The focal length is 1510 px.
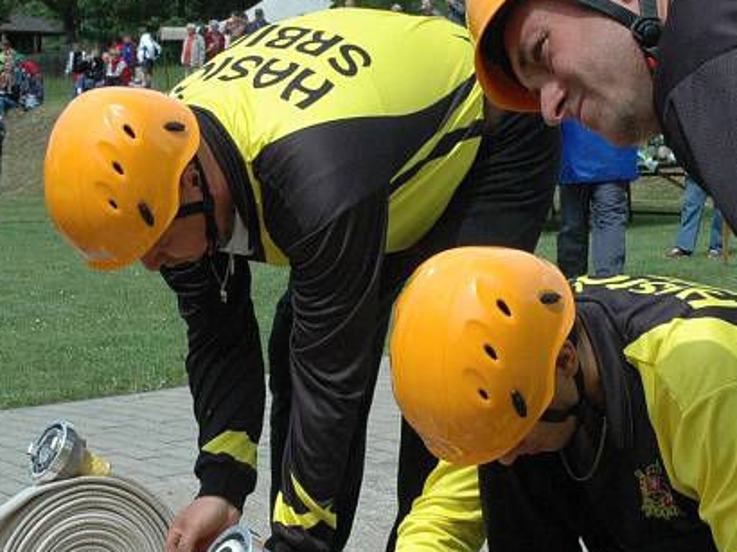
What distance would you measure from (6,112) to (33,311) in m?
26.3

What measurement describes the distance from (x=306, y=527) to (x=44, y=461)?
925 mm

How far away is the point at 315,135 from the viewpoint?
3972mm

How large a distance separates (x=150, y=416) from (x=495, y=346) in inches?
248

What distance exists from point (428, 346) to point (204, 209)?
1.04 metres

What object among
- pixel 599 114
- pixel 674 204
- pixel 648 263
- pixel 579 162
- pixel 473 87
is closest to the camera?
pixel 599 114

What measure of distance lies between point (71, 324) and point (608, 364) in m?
10.6

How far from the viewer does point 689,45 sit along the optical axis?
6.38ft

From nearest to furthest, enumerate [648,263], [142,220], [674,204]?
1. [142,220]
2. [648,263]
3. [674,204]

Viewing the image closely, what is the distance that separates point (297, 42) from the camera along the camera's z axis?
4.41 metres

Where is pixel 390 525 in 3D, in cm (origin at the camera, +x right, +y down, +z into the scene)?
(10, 107, 646)

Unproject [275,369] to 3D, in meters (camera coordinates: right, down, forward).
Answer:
(-0.30, 0.31, 4.93)

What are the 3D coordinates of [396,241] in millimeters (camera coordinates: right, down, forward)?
(82, -101, 4502)

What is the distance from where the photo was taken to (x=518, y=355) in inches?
123

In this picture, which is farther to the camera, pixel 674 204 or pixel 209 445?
pixel 674 204

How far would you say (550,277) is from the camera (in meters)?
3.25

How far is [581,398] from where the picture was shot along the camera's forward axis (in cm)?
334

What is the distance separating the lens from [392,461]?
7.82 metres

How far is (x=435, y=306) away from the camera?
3137 millimetres

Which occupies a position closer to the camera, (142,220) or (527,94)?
(527,94)

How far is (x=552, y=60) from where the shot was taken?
237 centimetres

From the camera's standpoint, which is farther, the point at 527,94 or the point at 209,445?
the point at 209,445

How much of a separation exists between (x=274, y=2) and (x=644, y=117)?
38.7 meters
